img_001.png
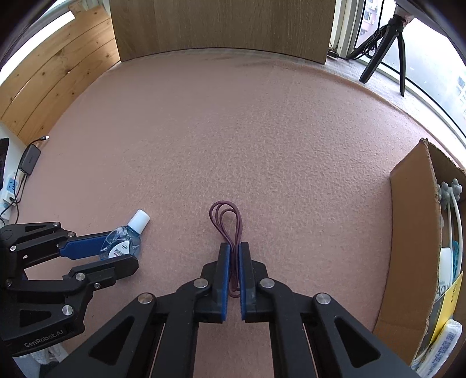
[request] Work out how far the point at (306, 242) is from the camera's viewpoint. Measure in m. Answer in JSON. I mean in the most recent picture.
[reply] {"answer_m": 0.117}
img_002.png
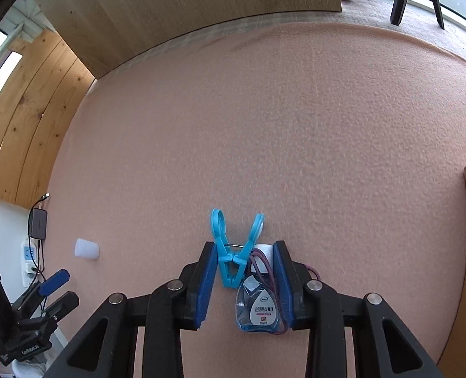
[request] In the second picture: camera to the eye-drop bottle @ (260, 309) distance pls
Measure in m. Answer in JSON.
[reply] {"answer_m": 0.089}
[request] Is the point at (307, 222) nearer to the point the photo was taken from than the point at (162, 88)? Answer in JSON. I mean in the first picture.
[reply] {"answer": true}
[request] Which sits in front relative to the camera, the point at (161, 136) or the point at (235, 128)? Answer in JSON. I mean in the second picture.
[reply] {"answer": "point at (235, 128)"}
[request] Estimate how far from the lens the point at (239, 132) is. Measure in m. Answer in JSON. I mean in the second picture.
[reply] {"answer_m": 0.147}
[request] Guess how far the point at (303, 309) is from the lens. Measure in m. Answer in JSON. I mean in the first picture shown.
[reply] {"answer_m": 0.065}
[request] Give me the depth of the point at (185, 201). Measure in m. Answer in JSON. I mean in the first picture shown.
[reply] {"answer_m": 0.135}
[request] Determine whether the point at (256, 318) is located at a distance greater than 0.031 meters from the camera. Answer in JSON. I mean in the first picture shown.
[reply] {"answer": true}
